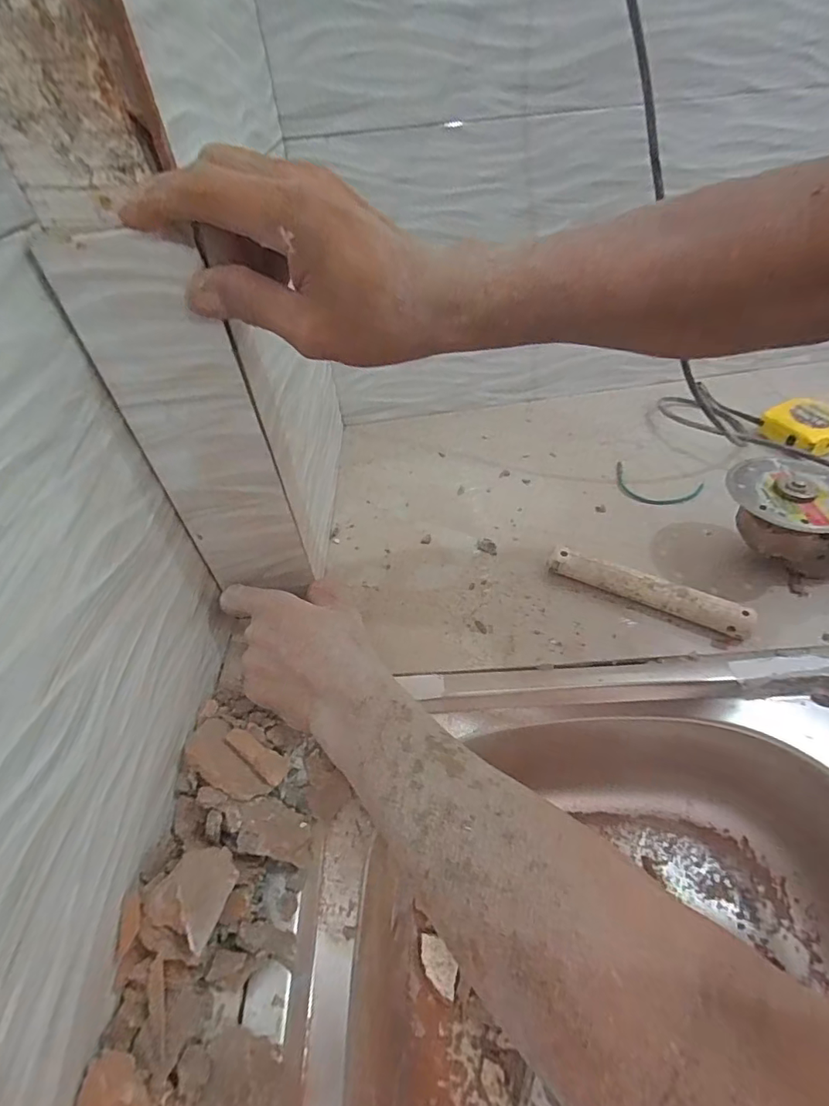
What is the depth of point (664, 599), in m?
0.413
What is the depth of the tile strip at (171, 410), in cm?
33.0
